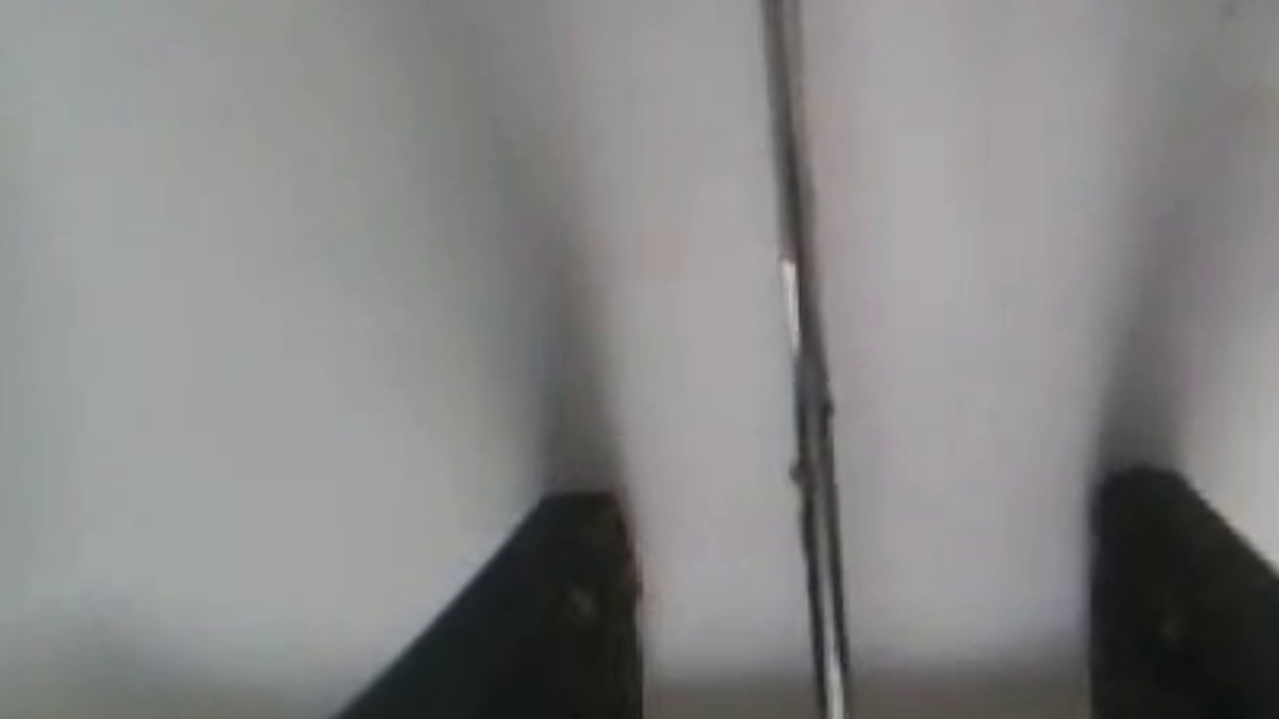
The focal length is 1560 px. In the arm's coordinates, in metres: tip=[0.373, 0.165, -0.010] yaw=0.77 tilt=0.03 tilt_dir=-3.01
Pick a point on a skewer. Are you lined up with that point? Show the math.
Skewer: pixel (793, 233)
Where the gripper would land: (858, 551)
Offset right in the picture ≈ -0.005 m
Offset up in the picture ≈ 0.027 m
Picture right, in the arm's axes = (cos(yaw), sin(yaw)) = (cos(0.77), sin(0.77)) = (0.718, 0.696)
Picture up, in the arm's axes = (-sin(yaw), cos(yaw)) = (-0.696, 0.718)
Move = offset right × picture right + offset up × picture up = -0.005 × (0.718, 0.696) + 0.027 × (-0.696, 0.718) = (-0.022, 0.016) m
Goal = tip + move = (0.373, 0.165) + (-0.022, 0.016) = (0.351, 0.181) m
Length of the move = √((-0.022)² + 0.016²) = 0.027 m
Lined up (within 0.02 m)? 0.027 ≥ 0.02, so no
